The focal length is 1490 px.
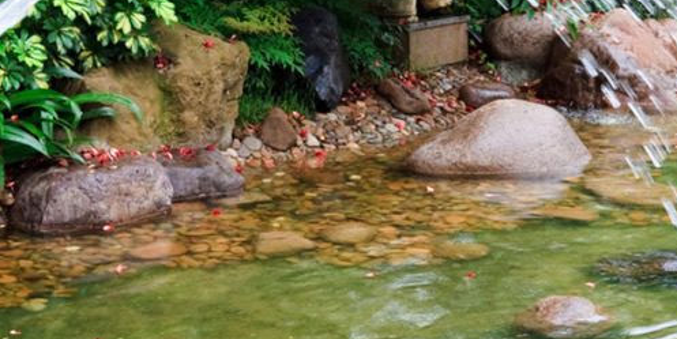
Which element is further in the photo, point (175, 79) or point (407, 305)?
point (175, 79)

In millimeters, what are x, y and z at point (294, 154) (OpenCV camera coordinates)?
(-299, -103, 10355)

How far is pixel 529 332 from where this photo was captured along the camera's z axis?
6.79 m

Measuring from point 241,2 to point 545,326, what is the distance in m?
4.89

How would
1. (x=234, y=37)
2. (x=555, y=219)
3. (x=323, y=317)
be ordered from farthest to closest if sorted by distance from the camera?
1. (x=234, y=37)
2. (x=555, y=219)
3. (x=323, y=317)

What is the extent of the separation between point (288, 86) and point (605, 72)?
2834 mm

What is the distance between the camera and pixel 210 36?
1005 centimetres

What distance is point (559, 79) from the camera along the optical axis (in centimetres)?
1232

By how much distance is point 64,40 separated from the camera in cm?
914

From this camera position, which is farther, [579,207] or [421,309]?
[579,207]

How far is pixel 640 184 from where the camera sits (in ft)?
31.0

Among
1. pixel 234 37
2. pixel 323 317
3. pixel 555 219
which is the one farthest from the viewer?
pixel 234 37

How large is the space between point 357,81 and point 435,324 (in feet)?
16.1

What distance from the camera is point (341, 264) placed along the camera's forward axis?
7.91m

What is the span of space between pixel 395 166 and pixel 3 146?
262cm

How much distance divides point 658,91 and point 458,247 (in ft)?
14.9

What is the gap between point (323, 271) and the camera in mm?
7809

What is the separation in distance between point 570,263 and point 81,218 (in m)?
2.84

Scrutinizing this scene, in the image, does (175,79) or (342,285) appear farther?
(175,79)

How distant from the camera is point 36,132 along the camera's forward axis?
891 centimetres

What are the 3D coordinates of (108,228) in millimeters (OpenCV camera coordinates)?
(-1314, 336, 8645)

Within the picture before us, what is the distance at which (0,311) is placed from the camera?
24.0 feet

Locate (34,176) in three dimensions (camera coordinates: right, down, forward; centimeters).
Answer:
(-178, 4, 891)
